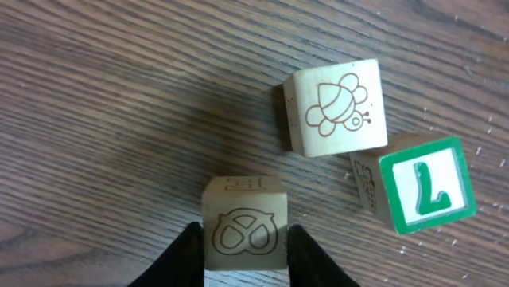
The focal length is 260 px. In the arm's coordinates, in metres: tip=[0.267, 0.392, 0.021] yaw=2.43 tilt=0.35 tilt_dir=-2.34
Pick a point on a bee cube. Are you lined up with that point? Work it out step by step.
Bee cube: pixel (336, 108)
Where the gripper would land: (251, 237)
Error right in the picture ~ 0.028 m
Error up in the picture ~ 0.047 m
Picture right, in the arm's axes = (cos(yaw), sin(yaw)) = (cos(2.43), sin(2.43)) = (-0.757, 0.653)
Picture up, in the arm's axes = (-sin(yaw), cos(yaw)) = (-0.653, -0.757)
Move = error right * picture right + error up * picture up = 0.028 * (-0.757, 0.653) + 0.047 * (-0.653, -0.757) = (-0.052, -0.017) m
Target = tip + move = (0.267, 0.392) + (-0.052, -0.017) = (0.215, 0.375) m
Distance to move = sqrt((-0.052)**2 + (-0.017)**2) = 0.055 m
Lined up (within 0.02 m)? 0.055 >= 0.02, so no
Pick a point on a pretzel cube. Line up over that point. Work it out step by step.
Pretzel cube: pixel (244, 229)
Where the gripper would land: (251, 237)
Error right in the picture ~ -0.002 m
Error up in the picture ~ 0.006 m
Picture right, in the arm's axes = (cos(yaw), sin(yaw)) = (cos(2.43), sin(2.43)) = (-0.757, 0.653)
Picture up, in the arm's axes = (-sin(yaw), cos(yaw)) = (-0.653, -0.757)
Move = error right * picture right + error up * picture up = -0.002 * (-0.757, 0.653) + 0.006 * (-0.653, -0.757) = (-0.002, -0.006) m
Target = tip + move = (0.267, 0.392) + (-0.002, -0.006) = (0.265, 0.386) m
Distance to move = sqrt((-0.002)**2 + (-0.006)**2) = 0.006 m
Lined up before the move (within 0.02 m)? 0.006 < 0.02, so yes
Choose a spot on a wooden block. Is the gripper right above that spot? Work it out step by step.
Wooden block: pixel (362, 137)
Where the gripper would land: (251, 237)
Error right in the picture ~ 0.037 m
Error up in the picture ~ 0.037 m
Picture right, in the arm's axes = (cos(yaw), sin(yaw)) = (cos(2.43), sin(2.43)) = (-0.757, 0.653)
Picture up, in the arm's axes = (-sin(yaw), cos(yaw)) = (-0.653, -0.757)
Move = error right * picture right + error up * picture up = 0.037 * (-0.757, 0.653) + 0.037 * (-0.653, -0.757) = (-0.052, -0.004) m
Target = tip + move = (0.267, 0.392) + (-0.052, -0.004) = (0.215, 0.388) m
Distance to move = sqrt((-0.052)**2 + (-0.004)**2) = 0.052 m
Lined up (within 0.02 m)? 0.052 >= 0.02, so no
